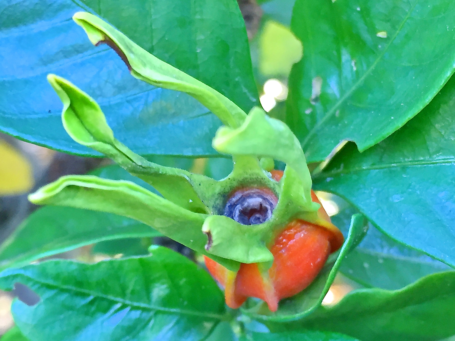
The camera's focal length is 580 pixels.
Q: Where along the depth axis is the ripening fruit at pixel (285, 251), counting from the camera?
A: 88 mm
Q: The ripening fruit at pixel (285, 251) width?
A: 21 mm
